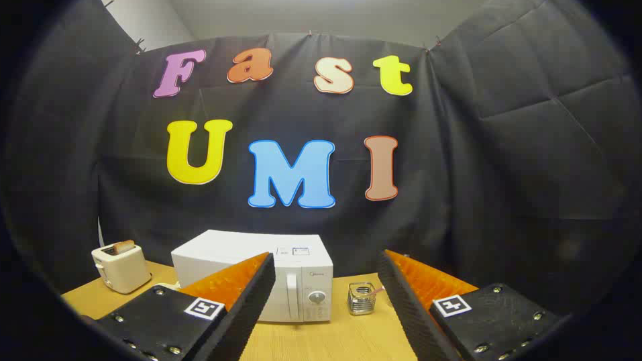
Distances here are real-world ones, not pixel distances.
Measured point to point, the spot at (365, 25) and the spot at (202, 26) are 1.64 m apart.
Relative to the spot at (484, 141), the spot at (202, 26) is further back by 0.81 m.
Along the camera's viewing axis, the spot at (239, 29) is 1.40 m out.
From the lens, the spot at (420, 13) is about 1.21 m away.
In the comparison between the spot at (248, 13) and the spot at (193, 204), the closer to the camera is the spot at (193, 204).
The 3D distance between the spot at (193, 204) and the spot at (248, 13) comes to 1.97 m.
